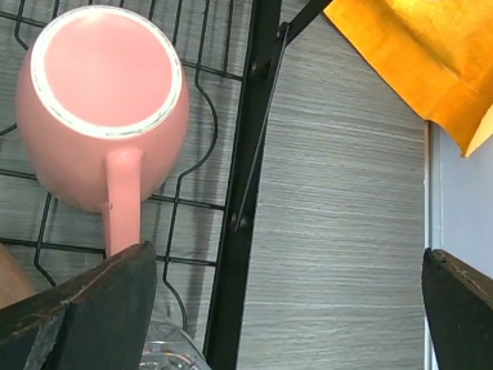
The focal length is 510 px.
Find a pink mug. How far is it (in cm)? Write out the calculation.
Location: (102, 101)
Edge pixels: (17, 87), (176, 159)
Size in the image = √((176 - 17)² + (159 - 87)²) = 175 px
Actual size ≈ 7.0 cm
Depth = focal length · actual size / size in the image = 510 · 7.0 / 175 = 20.4 cm
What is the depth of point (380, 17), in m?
0.385
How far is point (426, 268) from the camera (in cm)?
14.7
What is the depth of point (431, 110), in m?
0.426
